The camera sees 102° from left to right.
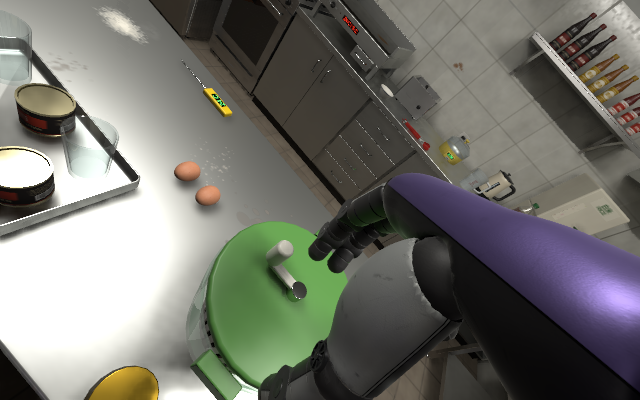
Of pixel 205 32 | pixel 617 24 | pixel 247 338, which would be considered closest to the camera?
pixel 247 338

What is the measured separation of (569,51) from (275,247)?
2.237m

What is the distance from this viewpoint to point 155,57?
72.2cm

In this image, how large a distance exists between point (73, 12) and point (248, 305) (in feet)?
2.753

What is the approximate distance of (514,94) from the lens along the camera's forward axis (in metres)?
1.944

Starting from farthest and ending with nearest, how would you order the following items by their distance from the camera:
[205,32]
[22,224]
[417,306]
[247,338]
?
1. [205,32]
2. [22,224]
3. [247,338]
4. [417,306]

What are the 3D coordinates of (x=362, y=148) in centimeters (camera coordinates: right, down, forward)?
(32.9, -39.9, 201.0)

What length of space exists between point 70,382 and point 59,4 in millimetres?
821

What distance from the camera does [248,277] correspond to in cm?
36.2

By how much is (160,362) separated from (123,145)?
42.0 centimetres

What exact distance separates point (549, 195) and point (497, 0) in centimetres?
144.2

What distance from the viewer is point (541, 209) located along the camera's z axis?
188.2 centimetres

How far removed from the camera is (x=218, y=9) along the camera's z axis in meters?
2.255

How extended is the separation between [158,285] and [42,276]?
0.474 feet

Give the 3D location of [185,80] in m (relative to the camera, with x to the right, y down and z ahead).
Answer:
(-0.386, -0.343, 0.746)

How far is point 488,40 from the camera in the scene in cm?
189.5

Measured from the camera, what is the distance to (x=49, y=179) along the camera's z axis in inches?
15.27

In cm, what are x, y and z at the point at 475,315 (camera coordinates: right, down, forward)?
(5.5, 4.1, 9.3)

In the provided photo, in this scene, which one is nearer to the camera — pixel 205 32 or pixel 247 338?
pixel 247 338

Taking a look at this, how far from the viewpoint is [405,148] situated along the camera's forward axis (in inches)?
72.94

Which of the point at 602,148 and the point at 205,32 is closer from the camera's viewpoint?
the point at 602,148

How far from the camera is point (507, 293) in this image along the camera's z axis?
8.3cm

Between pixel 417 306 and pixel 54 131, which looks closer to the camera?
pixel 417 306
